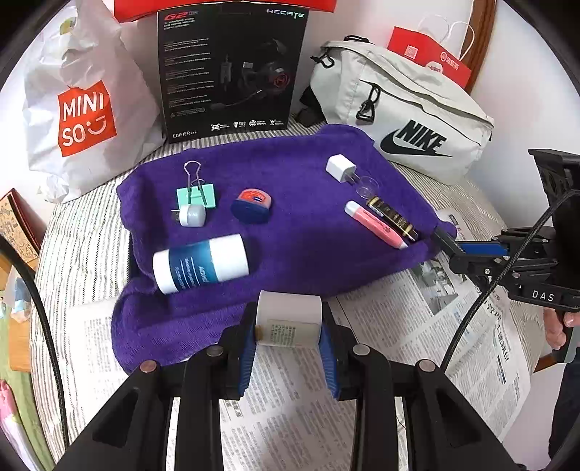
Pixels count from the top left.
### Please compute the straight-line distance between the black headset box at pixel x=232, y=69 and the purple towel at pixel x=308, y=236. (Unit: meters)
0.267m

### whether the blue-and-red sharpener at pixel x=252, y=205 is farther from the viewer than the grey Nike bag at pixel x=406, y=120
no

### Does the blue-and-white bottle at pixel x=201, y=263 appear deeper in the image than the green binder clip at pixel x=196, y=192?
no

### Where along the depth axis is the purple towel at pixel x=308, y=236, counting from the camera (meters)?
0.227m

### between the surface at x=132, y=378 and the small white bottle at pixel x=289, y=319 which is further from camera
the small white bottle at pixel x=289, y=319

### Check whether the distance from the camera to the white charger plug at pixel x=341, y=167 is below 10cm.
no

